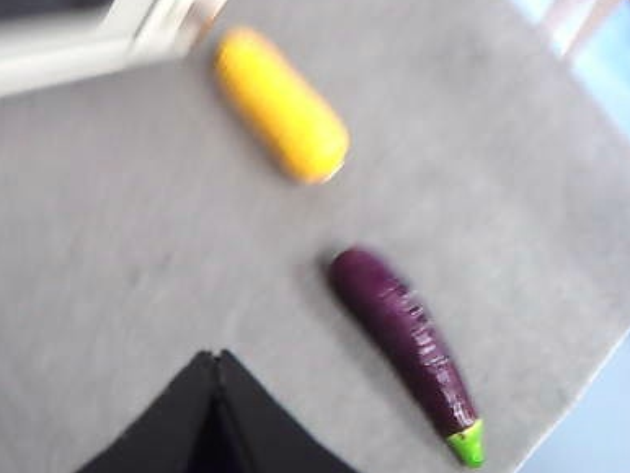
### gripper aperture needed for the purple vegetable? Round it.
roughly 0.04 m

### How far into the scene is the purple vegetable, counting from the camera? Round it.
roughly 0.51 m

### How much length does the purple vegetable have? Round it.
roughly 0.16 m

